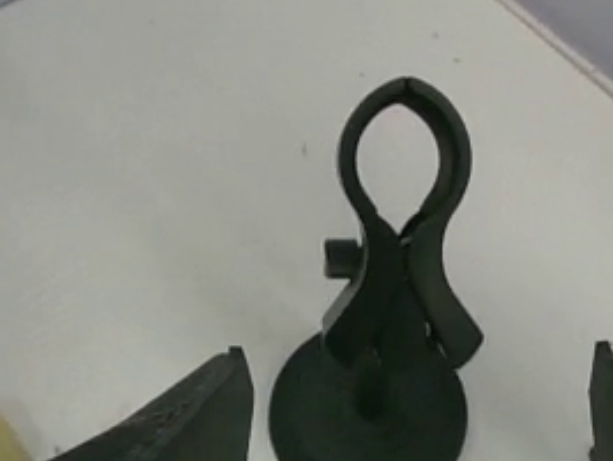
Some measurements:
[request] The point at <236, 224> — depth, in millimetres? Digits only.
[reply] 577
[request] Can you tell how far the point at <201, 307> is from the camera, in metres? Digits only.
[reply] 0.548
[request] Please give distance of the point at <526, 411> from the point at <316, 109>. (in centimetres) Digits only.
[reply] 24.9
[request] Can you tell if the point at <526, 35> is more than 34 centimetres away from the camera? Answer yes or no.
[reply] yes
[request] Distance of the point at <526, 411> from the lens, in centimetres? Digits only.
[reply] 50.9
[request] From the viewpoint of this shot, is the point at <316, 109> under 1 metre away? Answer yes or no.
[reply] yes
